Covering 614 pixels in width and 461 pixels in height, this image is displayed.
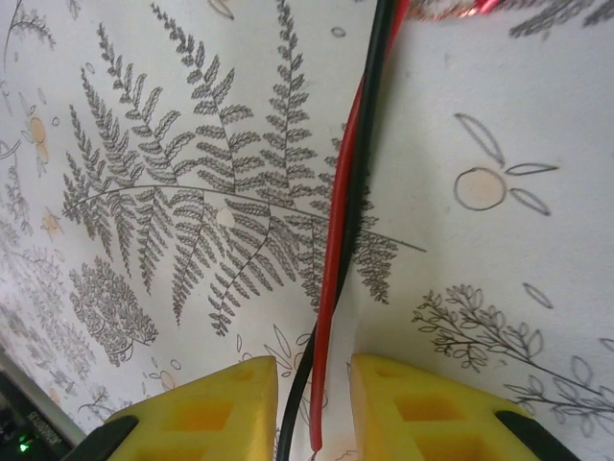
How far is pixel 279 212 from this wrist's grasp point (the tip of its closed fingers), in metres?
0.041

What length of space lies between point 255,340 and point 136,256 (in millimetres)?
61

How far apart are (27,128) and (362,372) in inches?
7.13

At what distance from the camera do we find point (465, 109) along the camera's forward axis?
0.064m

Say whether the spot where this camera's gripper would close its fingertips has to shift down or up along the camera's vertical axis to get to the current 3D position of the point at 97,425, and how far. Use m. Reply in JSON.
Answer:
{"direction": "down", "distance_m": 0.083}

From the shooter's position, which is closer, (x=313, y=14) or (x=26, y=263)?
(x=313, y=14)

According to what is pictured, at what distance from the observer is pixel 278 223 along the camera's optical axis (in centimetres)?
9.6

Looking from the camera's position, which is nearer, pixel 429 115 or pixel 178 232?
pixel 429 115

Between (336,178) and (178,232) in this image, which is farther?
(178,232)

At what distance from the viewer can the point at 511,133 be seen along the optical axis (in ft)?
0.201

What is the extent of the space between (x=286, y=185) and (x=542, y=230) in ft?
0.179

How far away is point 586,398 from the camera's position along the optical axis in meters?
0.066

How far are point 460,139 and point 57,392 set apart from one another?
0.302m

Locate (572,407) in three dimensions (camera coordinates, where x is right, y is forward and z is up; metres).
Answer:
(0.048, 0.067, -0.032)

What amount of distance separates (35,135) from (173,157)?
0.097 m

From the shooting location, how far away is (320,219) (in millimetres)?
88

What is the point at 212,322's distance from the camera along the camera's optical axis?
0.125m

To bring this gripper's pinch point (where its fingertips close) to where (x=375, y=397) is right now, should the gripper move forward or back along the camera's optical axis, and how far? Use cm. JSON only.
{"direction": "back", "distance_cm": 2.3}

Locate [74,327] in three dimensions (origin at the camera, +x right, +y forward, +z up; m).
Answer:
(-0.128, 0.201, -0.052)

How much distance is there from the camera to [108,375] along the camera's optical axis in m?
0.191

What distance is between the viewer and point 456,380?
0.260 ft

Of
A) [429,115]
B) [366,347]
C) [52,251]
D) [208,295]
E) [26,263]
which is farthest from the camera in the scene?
[26,263]

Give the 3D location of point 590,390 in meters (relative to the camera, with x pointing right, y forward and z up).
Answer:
(0.049, 0.065, -0.028)

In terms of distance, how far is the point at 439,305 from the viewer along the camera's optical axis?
0.252 ft

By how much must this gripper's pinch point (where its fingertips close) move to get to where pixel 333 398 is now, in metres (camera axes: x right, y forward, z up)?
(0.005, 0.008, -0.010)

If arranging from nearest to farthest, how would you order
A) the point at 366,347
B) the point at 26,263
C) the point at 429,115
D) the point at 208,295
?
the point at 429,115
the point at 366,347
the point at 208,295
the point at 26,263

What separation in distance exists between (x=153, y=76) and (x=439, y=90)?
0.275 feet
